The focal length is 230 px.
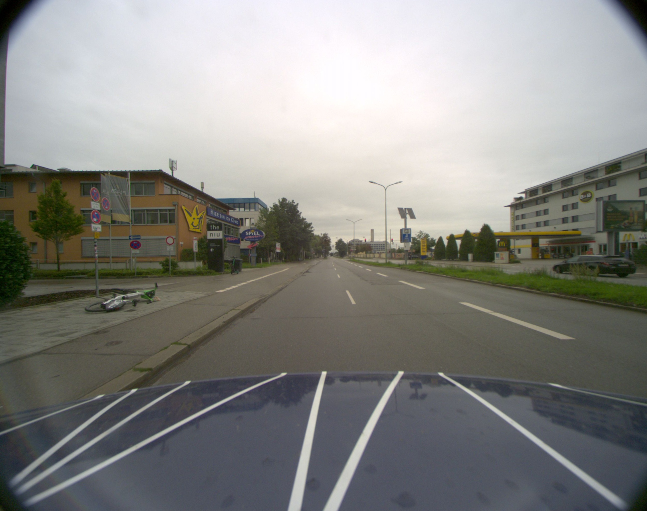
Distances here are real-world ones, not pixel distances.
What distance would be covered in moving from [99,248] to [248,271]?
58.0 feet

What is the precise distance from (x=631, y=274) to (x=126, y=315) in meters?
24.9

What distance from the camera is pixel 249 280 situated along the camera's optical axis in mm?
14151

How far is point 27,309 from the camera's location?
21.5 feet

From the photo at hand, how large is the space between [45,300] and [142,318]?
5.31 meters

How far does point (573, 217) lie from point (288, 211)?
60.9 metres

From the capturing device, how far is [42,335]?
14.2 feet

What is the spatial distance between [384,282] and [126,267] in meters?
22.7

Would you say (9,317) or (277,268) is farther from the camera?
(277,268)

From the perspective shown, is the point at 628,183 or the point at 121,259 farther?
the point at 628,183

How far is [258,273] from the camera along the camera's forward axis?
19.2 m

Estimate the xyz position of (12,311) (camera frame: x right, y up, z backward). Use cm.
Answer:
(-820, -139, -596)

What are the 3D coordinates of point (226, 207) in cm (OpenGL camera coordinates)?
(-1707, 885, -3952)

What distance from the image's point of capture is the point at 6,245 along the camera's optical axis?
5.59 meters

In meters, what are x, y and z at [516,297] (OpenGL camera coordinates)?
(6.72, -1.37, -7.95)

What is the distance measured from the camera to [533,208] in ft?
187

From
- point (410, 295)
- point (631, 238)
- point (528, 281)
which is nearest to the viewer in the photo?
point (410, 295)

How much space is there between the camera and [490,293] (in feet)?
28.7

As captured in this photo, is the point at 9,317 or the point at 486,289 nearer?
the point at 9,317

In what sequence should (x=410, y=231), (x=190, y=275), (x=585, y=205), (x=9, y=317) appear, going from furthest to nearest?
(x=585, y=205) > (x=410, y=231) > (x=190, y=275) > (x=9, y=317)

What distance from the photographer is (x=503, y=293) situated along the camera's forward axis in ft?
28.1

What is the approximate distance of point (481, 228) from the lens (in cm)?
3780

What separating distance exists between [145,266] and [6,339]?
19473 mm
